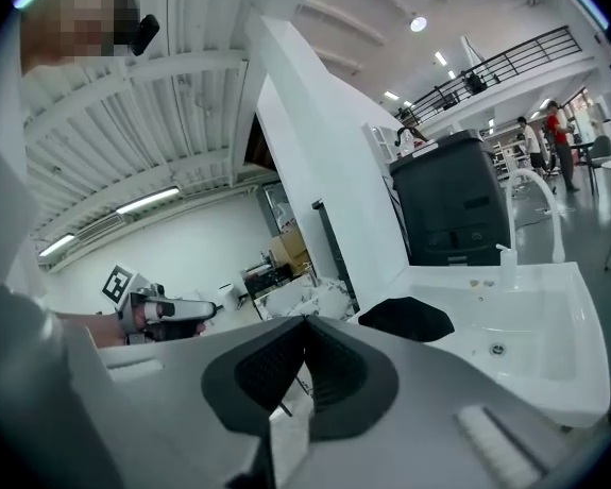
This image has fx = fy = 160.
Along the optical axis, what's the offset from the spot at (235, 138) to the spot at (216, 297)? Use centimetres. A rough figure will do. Reply in plain English.
158 cm farther.

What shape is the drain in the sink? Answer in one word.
Round

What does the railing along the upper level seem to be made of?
It seems to be made of dark metal.

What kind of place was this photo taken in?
It was taken in a large indoor space with white walls and a railed upper level.

Assess if the spot @ (409, 319) is at a larger distance from the camera than the spot at (372, 198).
no

How far back from the lens is the spot at (282, 309)? Use centimetres. A rough figure will do. Reply in plain English.
114 cm from the camera.

